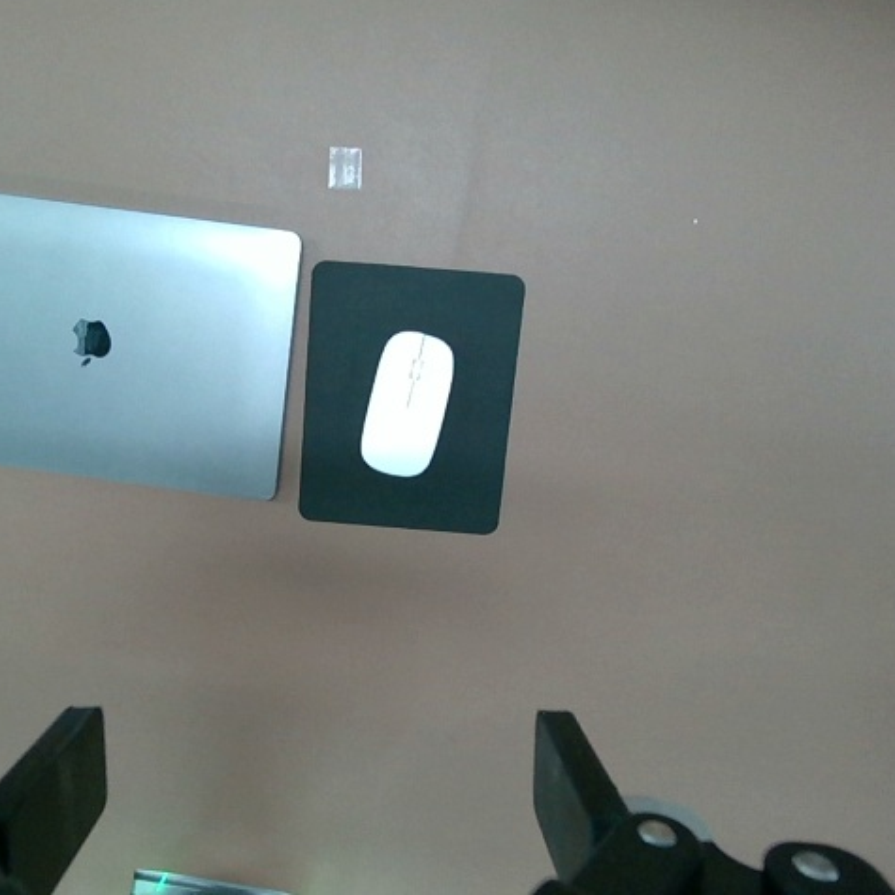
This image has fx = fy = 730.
**With depth held fixed, what translation aligns the gripper with the mouse @ x=413, y=377 (millimetres)? Number only. Use signs: + is right and down.**
45, -83

**Along the approach vector, what's the offset from the TCP to the mouse @ x=413, y=377 (millimetres)? Number only.**
414

